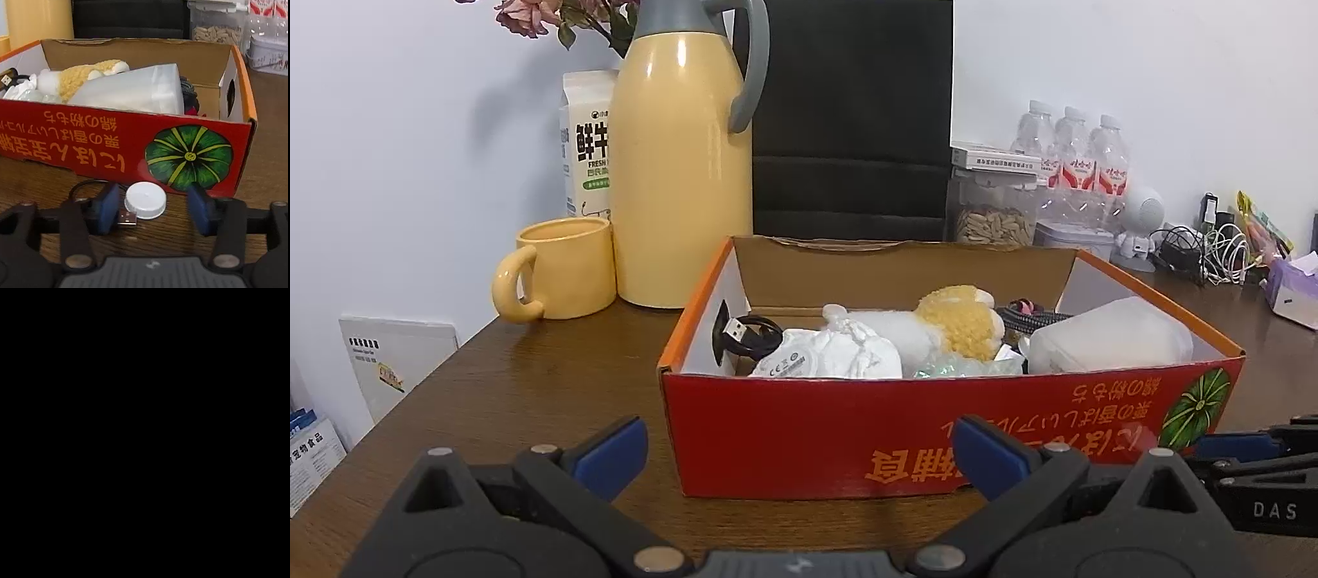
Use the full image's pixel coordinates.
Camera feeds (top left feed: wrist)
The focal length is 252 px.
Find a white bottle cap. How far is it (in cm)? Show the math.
Location: (145, 201)
Opposite edges: (124, 200), (166, 200)
Span in the image = 166 - 124 = 42 px
Actual span ≈ 2.8 cm
Depth = focal length · actual span / span in the image = 252 · 2.8 / 42 = 16.8 cm
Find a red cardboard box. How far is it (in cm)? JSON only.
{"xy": [99, 141], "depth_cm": 17.5}
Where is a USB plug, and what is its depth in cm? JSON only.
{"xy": [127, 218], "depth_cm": 16.0}
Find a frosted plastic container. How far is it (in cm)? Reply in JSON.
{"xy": [133, 90], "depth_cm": 17.7}
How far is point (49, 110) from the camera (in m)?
0.17
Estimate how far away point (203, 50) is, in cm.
34.2
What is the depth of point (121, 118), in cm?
16.0
